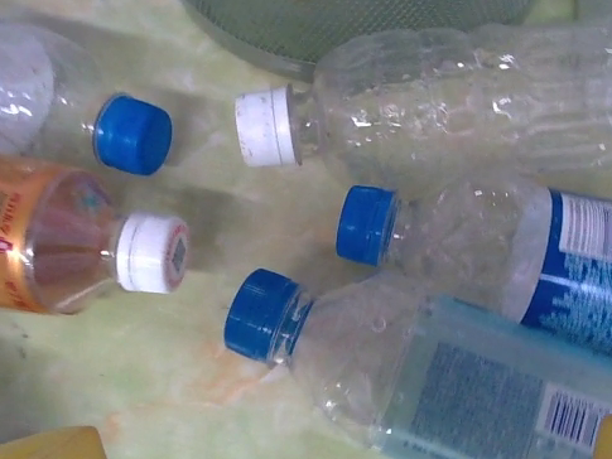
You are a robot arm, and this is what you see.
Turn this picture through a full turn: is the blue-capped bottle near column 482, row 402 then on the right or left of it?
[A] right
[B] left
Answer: A
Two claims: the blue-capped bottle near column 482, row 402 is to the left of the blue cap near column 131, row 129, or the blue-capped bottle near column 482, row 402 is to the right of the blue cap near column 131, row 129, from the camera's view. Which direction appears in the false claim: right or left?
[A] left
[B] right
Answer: A
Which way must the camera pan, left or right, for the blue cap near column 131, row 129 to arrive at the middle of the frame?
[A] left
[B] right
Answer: A
